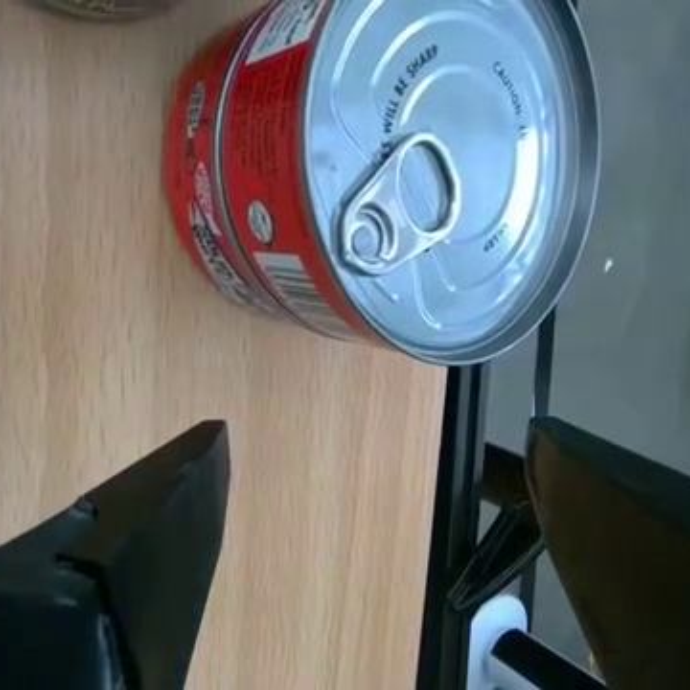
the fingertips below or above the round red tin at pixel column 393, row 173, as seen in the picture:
below
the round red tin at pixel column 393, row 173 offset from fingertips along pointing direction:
3 centimetres
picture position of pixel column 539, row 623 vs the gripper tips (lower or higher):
lower
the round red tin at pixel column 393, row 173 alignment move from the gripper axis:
right: 1 centimetre, up: 4 centimetres
